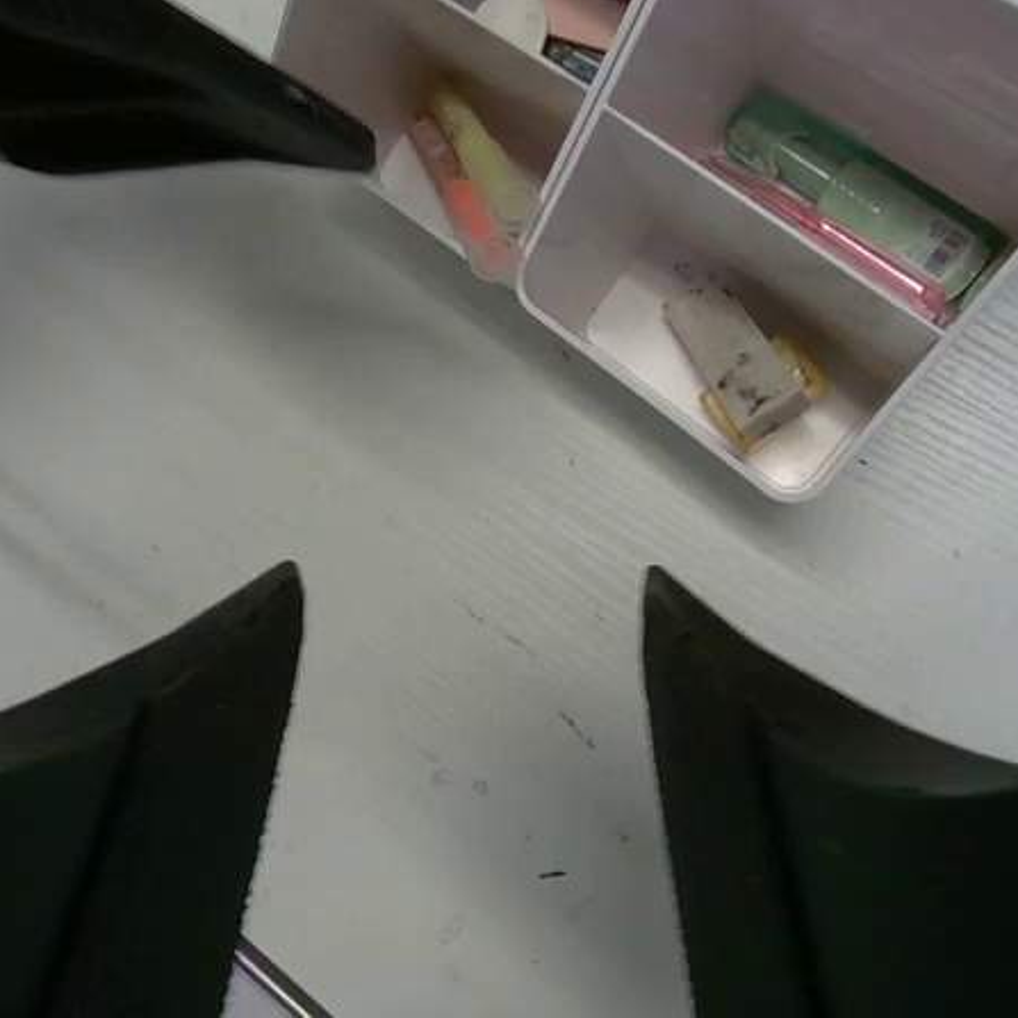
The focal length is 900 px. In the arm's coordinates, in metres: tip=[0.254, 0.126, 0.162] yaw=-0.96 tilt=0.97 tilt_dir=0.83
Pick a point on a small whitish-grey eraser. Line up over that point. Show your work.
Small whitish-grey eraser: pixel (752, 381)
Going straight down, the gripper lands at: (628, 557)
Error right in the image ≈ 0.041 m
Error up in the image ≈ 0.051 m
Image right, in the arm's axes = (cos(yaw), sin(yaw)) = (cos(-0.96), sin(-0.96)) = (0.574, -0.819)
Image up, in the arm's axes = (-sin(yaw), cos(yaw)) = (0.819, 0.574)
Move = error right * image right + error up * image up = 0.041 * (0.574, -0.819) + 0.051 * (0.819, 0.574) = (0.065, -0.004) m
Goal = tip + move = (0.254, 0.126) + (0.065, -0.004) = (0.319, 0.122) m
Length of the move = sqrt(0.065^2 + (-0.004)^2) = 0.065 m
Lined up before moving (within 0.02 m)? 0.065 >= 0.02, so no
